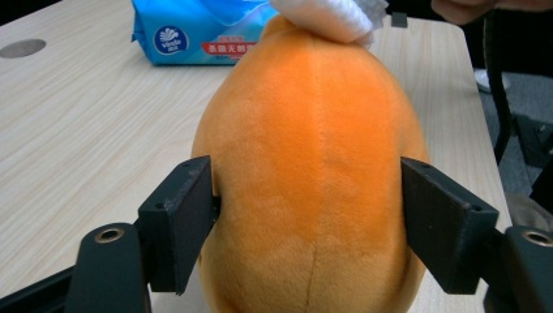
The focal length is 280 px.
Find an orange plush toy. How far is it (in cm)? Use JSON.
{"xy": [309, 127], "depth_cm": 8.1}
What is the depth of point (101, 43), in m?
0.352
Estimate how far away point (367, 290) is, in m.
0.077
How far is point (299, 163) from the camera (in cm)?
8.0
